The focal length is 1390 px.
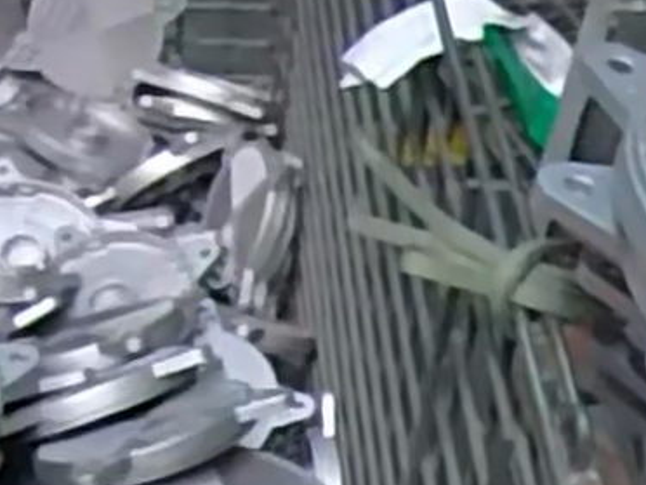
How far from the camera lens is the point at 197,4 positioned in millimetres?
1407

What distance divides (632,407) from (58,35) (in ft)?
3.077

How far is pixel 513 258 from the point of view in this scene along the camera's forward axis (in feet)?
1.727

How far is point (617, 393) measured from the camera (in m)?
0.550

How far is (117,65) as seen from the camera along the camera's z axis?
1.388m

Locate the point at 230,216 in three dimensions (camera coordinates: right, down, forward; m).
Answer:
(-0.082, -0.023, 1.223)

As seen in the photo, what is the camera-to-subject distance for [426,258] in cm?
53.0

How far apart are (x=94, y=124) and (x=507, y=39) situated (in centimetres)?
77.0

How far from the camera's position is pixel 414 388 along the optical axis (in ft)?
2.486

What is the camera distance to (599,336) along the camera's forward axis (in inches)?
21.06

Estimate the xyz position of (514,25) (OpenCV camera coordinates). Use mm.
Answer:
(92, -105, 668)

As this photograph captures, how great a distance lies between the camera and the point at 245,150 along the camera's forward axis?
125.7cm

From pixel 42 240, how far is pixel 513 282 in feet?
2.263

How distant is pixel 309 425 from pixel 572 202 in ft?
2.073

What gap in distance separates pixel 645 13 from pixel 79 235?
28.10 inches

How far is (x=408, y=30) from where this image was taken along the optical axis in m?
0.665

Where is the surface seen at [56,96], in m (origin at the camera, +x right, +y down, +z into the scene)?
(-0.265, -0.145, 1.374)
